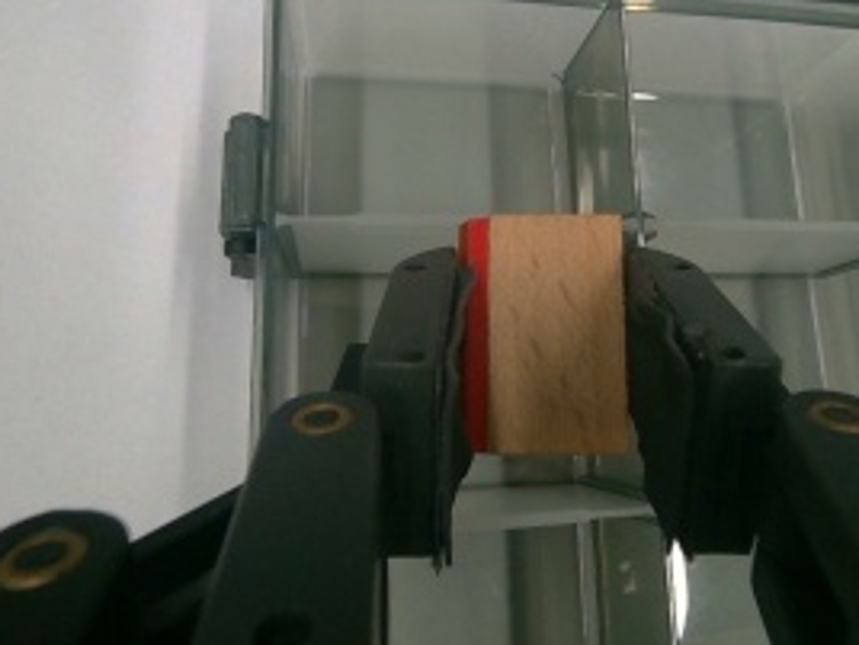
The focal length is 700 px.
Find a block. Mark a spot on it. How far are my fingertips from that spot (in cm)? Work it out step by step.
Where the fingertips would meet: at (537, 300), depth ≈ 11.2 cm
Block: at (543, 258), depth ≈ 8.9 cm
Forward = object depth - fingertip depth = 8.9 - 11.2 = -2.3 cm
Right of the fingertips ≈ -0.1 cm
Down from the fingertips ≈ -0.7 cm
Distance = sqrt(forward^2 + right^2 + down^2) = sqrt((-2.3)^2 + (-0.1)^2 + (-0.7)^2) = 2.4 cm
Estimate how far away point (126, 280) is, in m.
0.145
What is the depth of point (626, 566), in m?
0.151
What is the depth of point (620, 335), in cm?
8.6
